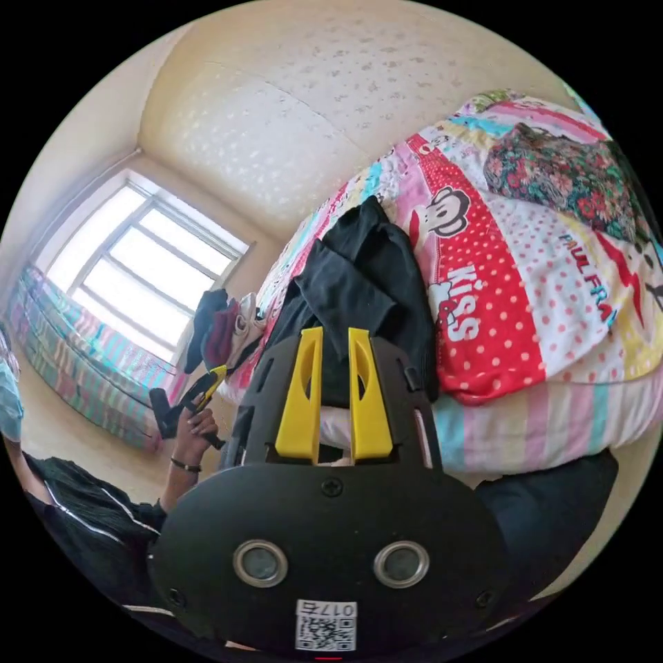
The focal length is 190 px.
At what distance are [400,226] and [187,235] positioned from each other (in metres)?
2.308

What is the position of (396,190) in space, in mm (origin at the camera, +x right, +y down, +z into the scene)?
(230, -534, 559)

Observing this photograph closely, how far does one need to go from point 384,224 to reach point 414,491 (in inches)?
19.72

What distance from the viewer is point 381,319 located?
0.275 m

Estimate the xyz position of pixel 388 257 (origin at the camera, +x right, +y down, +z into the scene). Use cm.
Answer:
(11.5, -16.8, 37.0)

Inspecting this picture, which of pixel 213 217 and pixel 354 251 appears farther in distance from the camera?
pixel 213 217

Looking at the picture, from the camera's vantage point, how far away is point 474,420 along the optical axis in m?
0.144

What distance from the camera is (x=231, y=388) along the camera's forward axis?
743 mm

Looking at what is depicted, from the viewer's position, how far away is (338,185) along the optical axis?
1.379 m

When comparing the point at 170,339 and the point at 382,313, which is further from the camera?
the point at 170,339

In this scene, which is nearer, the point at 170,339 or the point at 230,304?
the point at 230,304

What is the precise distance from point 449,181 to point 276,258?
6.647 ft

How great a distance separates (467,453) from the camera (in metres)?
0.140

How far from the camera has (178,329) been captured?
148.7 centimetres

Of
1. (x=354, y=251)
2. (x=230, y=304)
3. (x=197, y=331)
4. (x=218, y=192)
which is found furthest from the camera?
(x=218, y=192)

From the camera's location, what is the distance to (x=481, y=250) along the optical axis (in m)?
0.209

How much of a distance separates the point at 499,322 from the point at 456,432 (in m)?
0.120

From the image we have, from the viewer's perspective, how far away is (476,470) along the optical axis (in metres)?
0.131

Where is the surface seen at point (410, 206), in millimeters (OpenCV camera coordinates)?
(220, -373, 445)

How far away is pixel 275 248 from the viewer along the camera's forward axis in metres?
2.064

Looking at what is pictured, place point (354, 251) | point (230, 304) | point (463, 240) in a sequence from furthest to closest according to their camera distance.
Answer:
point (230, 304), point (354, 251), point (463, 240)

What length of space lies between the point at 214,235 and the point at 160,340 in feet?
4.129

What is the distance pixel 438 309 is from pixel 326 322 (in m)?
0.218
